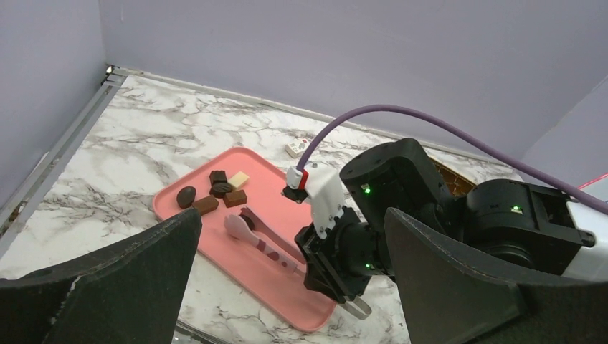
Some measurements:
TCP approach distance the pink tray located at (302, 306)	5.5 centimetres
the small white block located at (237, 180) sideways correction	left 10.8 centimetres
